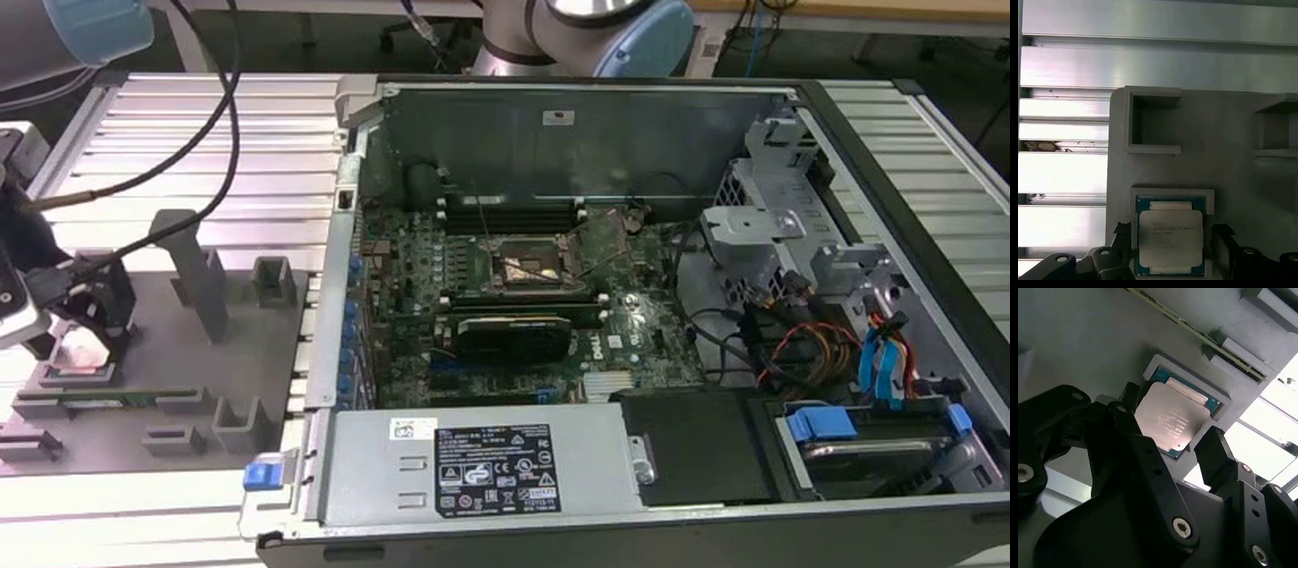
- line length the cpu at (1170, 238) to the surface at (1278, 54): 0.16 meters
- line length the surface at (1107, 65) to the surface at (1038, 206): 0.12 meters
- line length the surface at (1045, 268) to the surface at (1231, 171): 0.13 meters
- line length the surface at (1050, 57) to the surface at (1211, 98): 0.13 meters
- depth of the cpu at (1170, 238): 0.15 meters
